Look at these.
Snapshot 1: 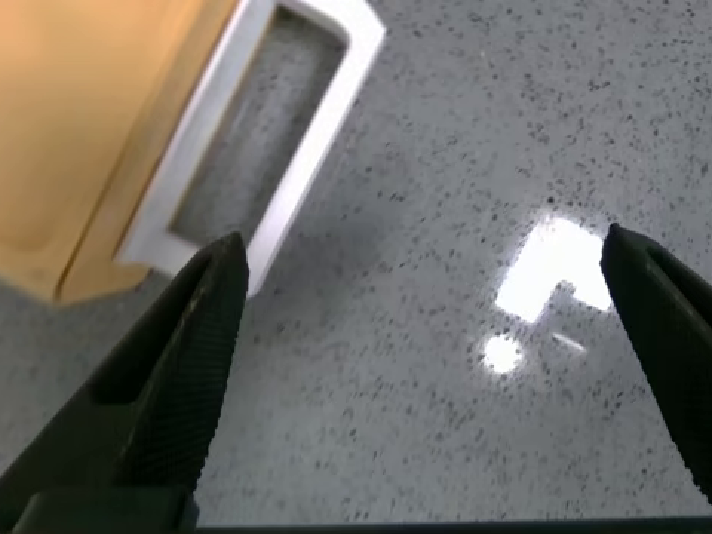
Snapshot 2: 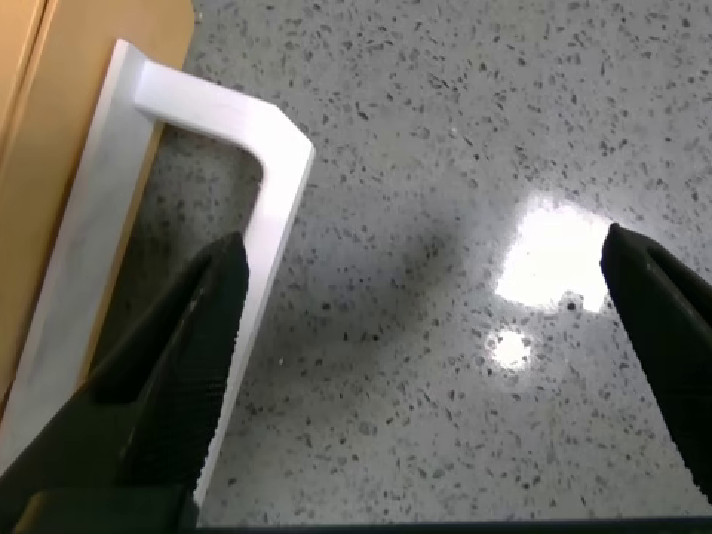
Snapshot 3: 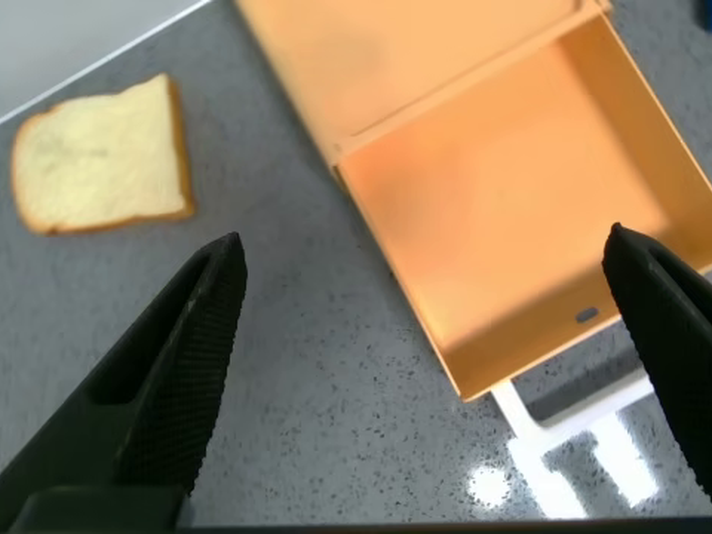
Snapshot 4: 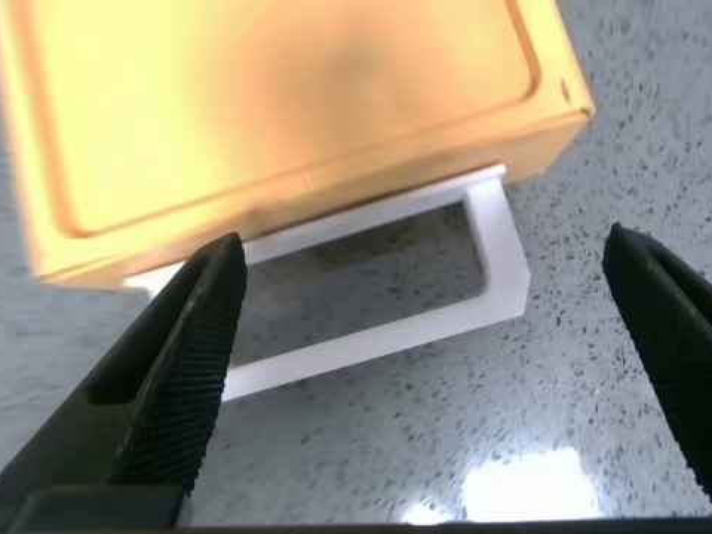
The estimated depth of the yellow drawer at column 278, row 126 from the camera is 16.6 centimetres.
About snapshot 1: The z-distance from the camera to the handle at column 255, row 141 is 25.3 centimetres.
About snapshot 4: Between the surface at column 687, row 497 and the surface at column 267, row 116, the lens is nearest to the surface at column 267, row 116.
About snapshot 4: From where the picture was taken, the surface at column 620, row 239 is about 10.6 centimetres away.
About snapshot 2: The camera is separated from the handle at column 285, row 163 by 14.3 centimetres.
